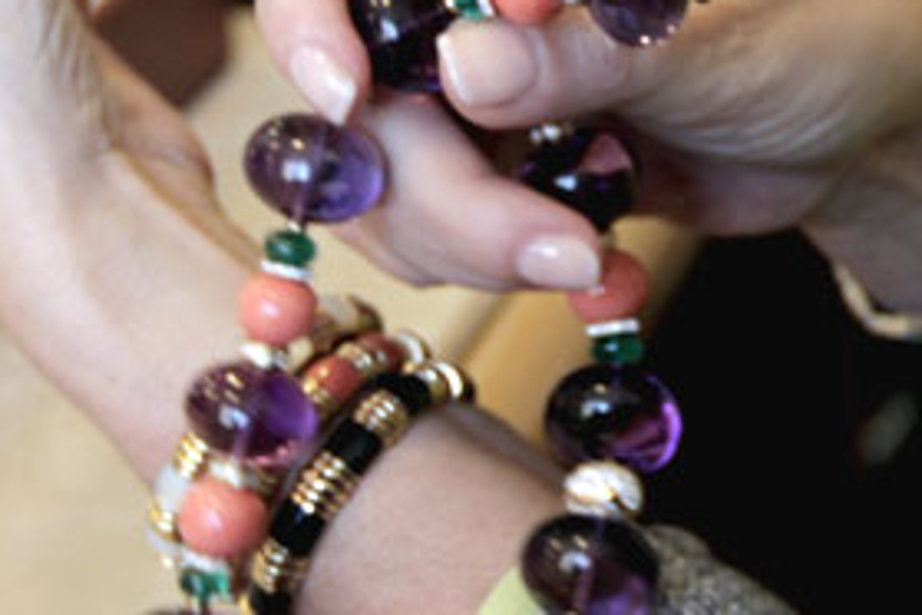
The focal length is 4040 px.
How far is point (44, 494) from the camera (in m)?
0.687
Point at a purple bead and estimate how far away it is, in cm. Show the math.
Location: (613, 418)
Edge pixels: (543, 411), (679, 424)
Size in the image = √((679 − 543)² + (424 − 411)²) = 137 px
Physical size ≈ 2.1 cm
Depth = focal length × physical size ÷ size in the image = 4040 × 2.1 ÷ 137 = 61.9 cm
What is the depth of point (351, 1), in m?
0.621
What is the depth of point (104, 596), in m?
0.660
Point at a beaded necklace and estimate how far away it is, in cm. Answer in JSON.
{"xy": [378, 385], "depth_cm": 62.8}
